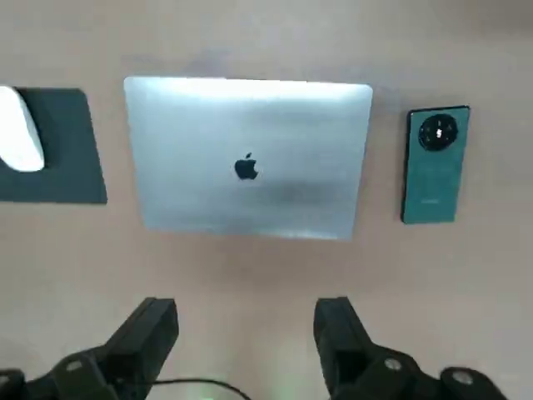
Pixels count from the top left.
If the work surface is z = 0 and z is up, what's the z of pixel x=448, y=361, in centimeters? ~0.0 centimeters
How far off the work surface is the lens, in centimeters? ~41.8 centimeters
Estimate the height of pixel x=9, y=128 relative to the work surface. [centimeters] ~2.6 centimeters
